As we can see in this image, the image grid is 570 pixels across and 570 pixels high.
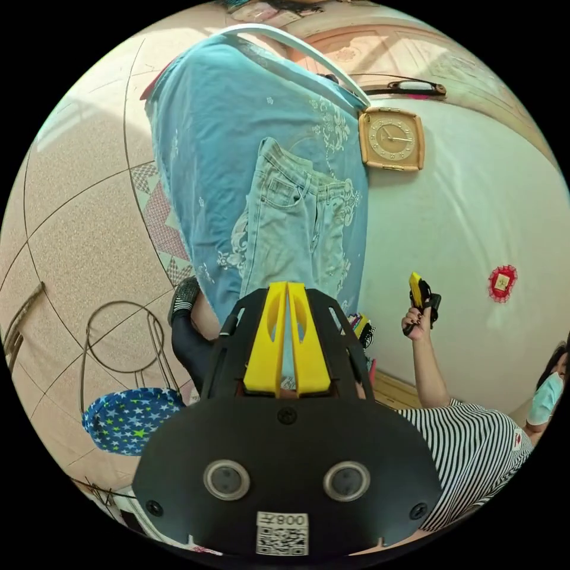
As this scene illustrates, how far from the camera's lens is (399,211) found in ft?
3.423

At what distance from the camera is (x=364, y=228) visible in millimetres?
1237

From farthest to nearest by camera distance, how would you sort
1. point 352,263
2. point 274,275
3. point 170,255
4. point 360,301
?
point 360,301
point 352,263
point 170,255
point 274,275

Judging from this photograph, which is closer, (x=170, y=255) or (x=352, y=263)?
(x=170, y=255)

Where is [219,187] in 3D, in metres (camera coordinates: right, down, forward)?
(-0.179, -0.272, 0.370)

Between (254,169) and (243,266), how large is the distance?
295 millimetres

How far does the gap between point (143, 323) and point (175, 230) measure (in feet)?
2.059

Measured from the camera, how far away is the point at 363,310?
173.7 centimetres

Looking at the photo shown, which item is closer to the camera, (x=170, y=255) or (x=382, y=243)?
(x=170, y=255)

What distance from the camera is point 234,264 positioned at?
478mm

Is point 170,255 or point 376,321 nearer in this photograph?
point 170,255

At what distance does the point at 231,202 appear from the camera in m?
0.404

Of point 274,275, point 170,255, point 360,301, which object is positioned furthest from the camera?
point 360,301

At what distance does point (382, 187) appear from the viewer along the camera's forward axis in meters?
1.027

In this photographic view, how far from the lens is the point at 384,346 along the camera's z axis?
1737mm

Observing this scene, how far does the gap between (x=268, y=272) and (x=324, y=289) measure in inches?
19.82

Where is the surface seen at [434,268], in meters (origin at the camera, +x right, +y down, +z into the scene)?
(1.191, -0.185, 1.045)

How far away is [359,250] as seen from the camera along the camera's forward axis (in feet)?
4.178

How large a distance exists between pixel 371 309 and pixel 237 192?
5.564 ft

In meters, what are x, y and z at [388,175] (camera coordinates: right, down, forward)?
(0.755, -0.866, 0.942)

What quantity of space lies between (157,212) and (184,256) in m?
0.327

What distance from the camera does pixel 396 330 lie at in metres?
1.543

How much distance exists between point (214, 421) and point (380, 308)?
5.989ft
